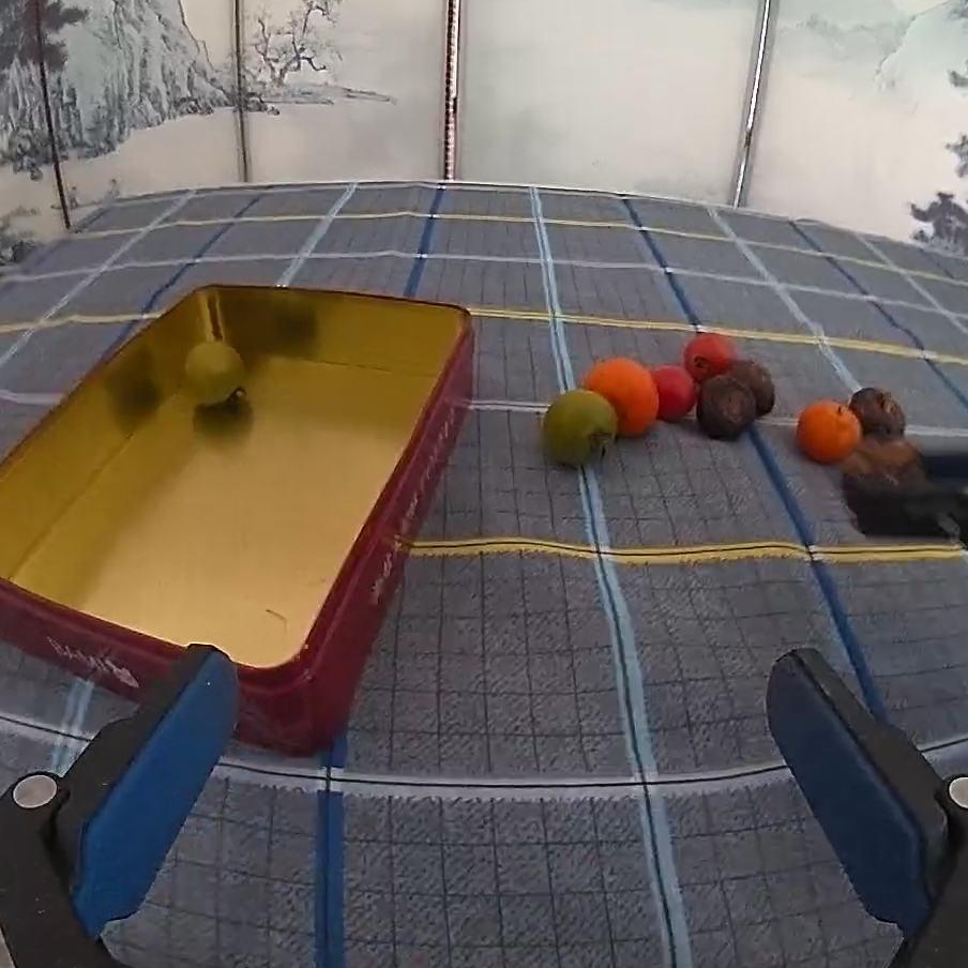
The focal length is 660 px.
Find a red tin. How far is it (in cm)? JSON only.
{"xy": [380, 530], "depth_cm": 22.5}
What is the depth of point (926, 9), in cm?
70.5
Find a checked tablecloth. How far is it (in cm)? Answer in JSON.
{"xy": [712, 648], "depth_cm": 24.1}
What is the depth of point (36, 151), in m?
1.12
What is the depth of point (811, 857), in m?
0.17
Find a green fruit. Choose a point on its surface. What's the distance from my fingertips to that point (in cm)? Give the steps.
Where the fingertips would meet: at (498, 633), depth ≈ 13.1 cm
Green fruit: at (580, 428), depth ≈ 30.9 cm
Ahead = object depth - fingertip depth = 30.9 - 13.1 = 17.8 cm
Right of the fingertips ≈ 3.8 cm
Down from the fingertips ≈ -5.1 cm
Straight-line distance = sqrt(ahead^2 + right^2 + down^2) = sqrt(17.8^2 + 3.8^2 + (-5.1)^2) = 18.9 cm
